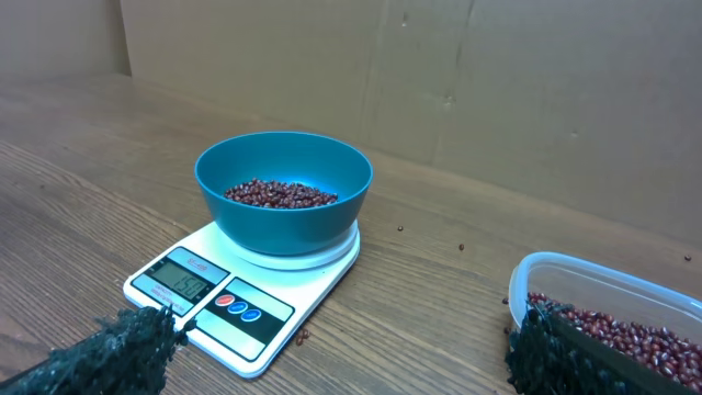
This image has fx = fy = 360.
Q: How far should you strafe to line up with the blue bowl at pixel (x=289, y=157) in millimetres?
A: Taken left-right from the claw, the blue bowl is located 72 millimetres left.
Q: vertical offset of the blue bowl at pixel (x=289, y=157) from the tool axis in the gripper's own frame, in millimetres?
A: The TCP, moving up or down in the tool frame to center on the blue bowl at pixel (x=289, y=157), needs to go 63 millimetres down.
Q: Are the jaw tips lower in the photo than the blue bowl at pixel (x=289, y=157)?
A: Yes.
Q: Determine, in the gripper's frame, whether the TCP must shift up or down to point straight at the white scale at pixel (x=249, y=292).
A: In the gripper's own frame, pointing straight at the white scale at pixel (x=249, y=292) requires the gripper to move down.
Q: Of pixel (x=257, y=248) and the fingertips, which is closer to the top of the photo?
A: Pixel (x=257, y=248) is nearer the top of the photo than the fingertips.
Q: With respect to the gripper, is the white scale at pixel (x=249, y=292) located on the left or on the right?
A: To reach the white scale, the hand has to go left.
